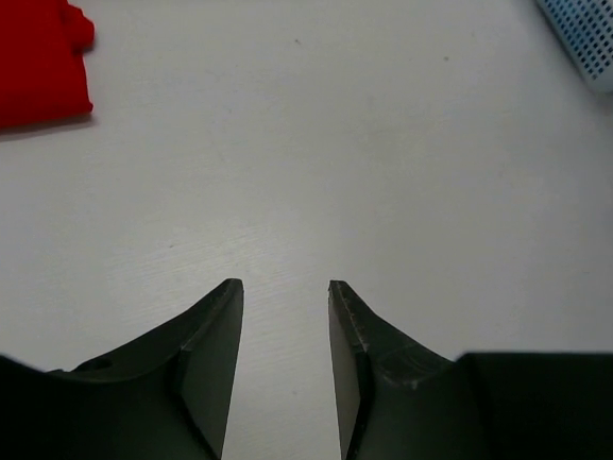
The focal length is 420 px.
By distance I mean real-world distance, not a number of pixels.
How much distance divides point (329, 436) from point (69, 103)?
398 millimetres

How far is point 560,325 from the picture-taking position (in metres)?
0.449

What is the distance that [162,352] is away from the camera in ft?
0.269

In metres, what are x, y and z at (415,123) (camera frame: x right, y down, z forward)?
(0.133, -0.129, 0.511)

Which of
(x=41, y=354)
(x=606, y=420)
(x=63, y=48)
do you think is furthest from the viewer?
(x=63, y=48)

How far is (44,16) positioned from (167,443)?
0.497 meters

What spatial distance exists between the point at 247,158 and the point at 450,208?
0.235m

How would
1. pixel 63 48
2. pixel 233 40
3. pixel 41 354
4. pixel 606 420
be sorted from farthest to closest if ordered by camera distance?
pixel 233 40 → pixel 63 48 → pixel 41 354 → pixel 606 420

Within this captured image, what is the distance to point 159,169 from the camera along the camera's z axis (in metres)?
0.418

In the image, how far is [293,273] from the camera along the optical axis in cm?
40.7

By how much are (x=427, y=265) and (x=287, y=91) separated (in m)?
0.252

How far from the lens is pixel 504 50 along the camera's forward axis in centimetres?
59.6

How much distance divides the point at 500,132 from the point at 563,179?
98 millimetres

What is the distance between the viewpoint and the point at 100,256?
37.4cm

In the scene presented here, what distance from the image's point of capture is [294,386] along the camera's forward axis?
1.210 feet

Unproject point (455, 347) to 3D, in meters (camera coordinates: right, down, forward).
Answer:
(0.149, 0.118, 0.415)

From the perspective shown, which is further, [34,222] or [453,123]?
[453,123]

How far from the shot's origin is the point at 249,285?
1.292 feet

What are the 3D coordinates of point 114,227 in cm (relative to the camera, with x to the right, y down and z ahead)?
(-18.0, -0.2, 38.7)

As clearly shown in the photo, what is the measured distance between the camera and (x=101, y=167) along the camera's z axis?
0.406 metres

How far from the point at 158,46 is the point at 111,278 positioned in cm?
27.4

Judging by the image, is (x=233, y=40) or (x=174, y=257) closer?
(x=174, y=257)

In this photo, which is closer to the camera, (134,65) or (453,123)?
(134,65)
